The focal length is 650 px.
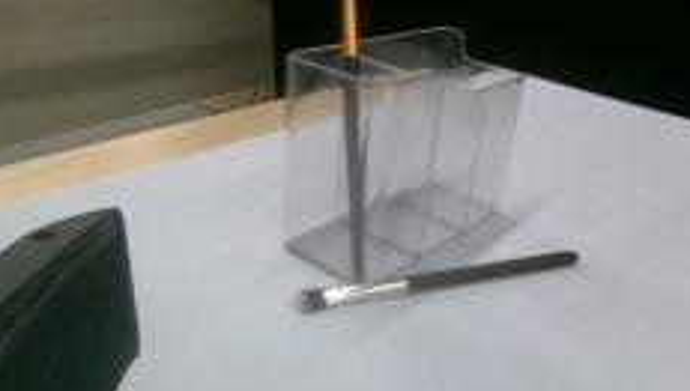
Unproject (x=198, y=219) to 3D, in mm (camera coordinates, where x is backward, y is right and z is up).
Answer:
(-356, -78, -13)

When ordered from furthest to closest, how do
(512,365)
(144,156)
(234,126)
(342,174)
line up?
(234,126)
(144,156)
(342,174)
(512,365)

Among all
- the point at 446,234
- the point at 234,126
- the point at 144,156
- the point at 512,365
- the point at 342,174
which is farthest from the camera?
the point at 234,126

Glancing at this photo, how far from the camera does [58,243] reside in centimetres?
7.4

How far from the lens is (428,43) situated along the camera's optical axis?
0.363 metres

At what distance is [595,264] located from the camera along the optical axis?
33.9 centimetres

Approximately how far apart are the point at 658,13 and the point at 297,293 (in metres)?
0.998

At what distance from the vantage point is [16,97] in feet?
4.874

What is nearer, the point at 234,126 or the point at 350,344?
the point at 350,344

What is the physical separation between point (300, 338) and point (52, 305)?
20.8 cm

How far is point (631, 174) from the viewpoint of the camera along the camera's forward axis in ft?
1.495

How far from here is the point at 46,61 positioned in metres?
1.509

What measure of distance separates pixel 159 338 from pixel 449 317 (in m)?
0.124

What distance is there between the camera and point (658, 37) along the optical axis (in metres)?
1.060

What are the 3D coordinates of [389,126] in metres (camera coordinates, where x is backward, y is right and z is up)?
(-0.270, 0.019, 0.029)

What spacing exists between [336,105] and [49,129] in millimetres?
1468

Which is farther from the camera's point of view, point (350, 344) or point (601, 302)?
point (601, 302)

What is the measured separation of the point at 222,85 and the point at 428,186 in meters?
1.715

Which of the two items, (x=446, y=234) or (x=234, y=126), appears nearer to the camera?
(x=446, y=234)

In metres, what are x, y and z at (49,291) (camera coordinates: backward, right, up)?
(-0.068, -0.030, -0.010)

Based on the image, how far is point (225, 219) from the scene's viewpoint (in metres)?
0.358

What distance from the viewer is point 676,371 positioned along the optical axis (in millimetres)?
265

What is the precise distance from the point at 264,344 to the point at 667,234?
0.252 m
